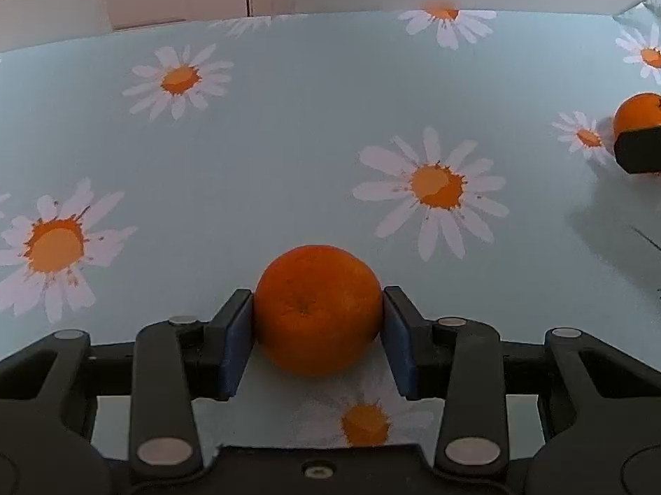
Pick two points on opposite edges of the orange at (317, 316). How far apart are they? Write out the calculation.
Real size ≈ 3.7 cm
Edges: (317, 245), (317, 377)
Apparent size = 377 − 245 = 132 px
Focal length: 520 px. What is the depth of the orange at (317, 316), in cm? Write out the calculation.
Depth = focal length × real size ÷ apparent size = 520 × 3.7 ÷ 132 = 14.6 cm
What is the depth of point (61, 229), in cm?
19.1
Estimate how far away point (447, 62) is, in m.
0.264
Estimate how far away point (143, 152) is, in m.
0.218
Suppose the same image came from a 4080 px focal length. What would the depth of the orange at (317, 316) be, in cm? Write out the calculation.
Depth = focal length × real size ÷ apparent size = 4080 × 3.7 ÷ 132 = 114.4 cm
